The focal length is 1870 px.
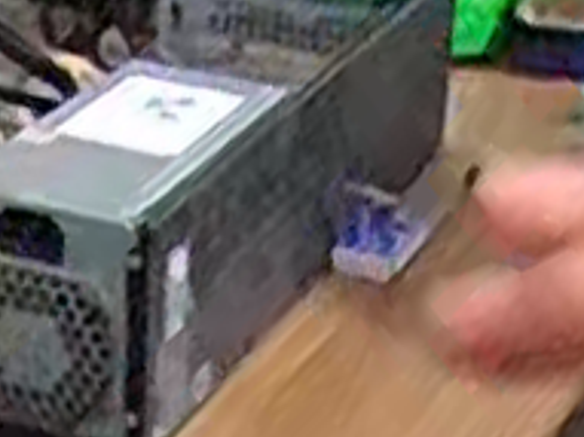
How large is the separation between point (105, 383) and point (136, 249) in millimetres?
60

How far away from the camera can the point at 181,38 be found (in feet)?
3.539

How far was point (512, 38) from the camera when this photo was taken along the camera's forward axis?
120.0cm

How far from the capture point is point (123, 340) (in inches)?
26.82

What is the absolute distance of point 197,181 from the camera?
675mm

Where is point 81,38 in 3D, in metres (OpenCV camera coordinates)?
(-0.124, -0.106, 1.093)

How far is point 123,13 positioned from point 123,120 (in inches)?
13.12

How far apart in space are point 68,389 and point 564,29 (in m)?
0.565

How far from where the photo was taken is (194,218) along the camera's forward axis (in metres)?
0.697

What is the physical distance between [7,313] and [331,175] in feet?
0.613

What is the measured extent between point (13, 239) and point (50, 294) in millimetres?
25

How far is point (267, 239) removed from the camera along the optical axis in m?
0.754

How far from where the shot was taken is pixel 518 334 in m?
0.209

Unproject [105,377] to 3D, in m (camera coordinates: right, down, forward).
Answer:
(-0.069, 0.059, 0.691)

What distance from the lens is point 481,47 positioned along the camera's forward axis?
117.7 cm

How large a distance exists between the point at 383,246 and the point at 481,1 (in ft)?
1.164

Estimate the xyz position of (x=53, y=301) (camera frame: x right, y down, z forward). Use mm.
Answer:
(-89, 31, 690)

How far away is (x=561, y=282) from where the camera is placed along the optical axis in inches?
8.08
